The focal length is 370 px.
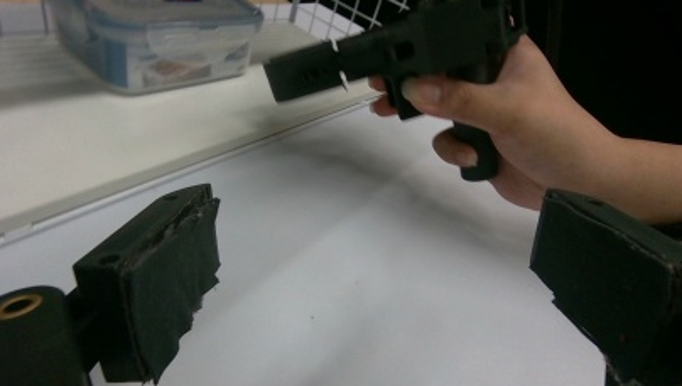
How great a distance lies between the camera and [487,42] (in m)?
0.18

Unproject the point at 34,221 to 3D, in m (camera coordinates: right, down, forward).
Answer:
(-0.137, 0.013, 0.163)

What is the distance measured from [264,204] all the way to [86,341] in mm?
165

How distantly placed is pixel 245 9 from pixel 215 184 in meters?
0.14

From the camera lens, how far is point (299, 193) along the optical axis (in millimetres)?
243

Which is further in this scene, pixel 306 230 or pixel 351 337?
pixel 306 230

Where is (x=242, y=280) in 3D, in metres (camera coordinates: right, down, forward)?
(-0.049, 0.043, 0.181)

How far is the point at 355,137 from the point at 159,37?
0.16 metres

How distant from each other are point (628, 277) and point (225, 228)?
0.18 m

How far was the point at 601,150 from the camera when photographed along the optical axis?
0.20 metres

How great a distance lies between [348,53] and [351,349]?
0.476 ft

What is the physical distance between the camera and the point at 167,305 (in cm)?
7.2

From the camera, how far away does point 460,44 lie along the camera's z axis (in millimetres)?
175

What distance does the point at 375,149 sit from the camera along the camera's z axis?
1.036 ft

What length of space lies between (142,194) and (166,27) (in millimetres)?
103

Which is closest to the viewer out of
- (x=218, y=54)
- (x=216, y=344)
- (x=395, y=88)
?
(x=216, y=344)

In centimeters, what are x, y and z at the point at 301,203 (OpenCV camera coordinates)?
(-2.6, 0.7, 23.6)

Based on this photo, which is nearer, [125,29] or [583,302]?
[583,302]

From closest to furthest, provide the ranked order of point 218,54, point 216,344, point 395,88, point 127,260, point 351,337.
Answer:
point 127,260 < point 216,344 < point 351,337 < point 395,88 < point 218,54

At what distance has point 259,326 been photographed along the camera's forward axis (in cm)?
16.7

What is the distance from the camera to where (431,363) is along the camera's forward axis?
0.593 feet

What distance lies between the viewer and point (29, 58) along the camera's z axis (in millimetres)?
233

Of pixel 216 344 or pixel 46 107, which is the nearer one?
pixel 216 344
